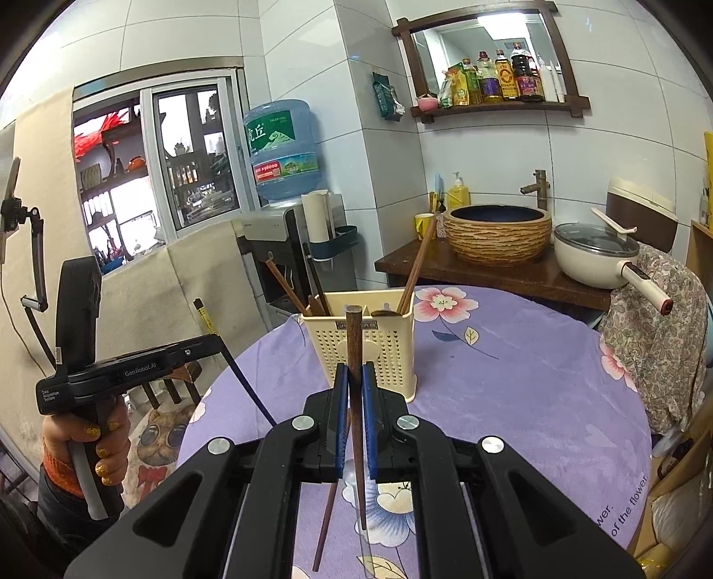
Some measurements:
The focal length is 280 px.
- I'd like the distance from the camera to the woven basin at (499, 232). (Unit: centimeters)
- 67.0 cm from the camera.
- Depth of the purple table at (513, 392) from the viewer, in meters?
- Looks like 0.341 m.
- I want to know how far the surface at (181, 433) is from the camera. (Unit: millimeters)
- Roughly 485 mm.
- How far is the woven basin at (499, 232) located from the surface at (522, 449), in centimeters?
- About 58.9 cm apart.
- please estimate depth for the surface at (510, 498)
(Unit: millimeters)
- Depth: 40 mm.
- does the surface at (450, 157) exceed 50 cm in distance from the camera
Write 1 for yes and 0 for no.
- 1
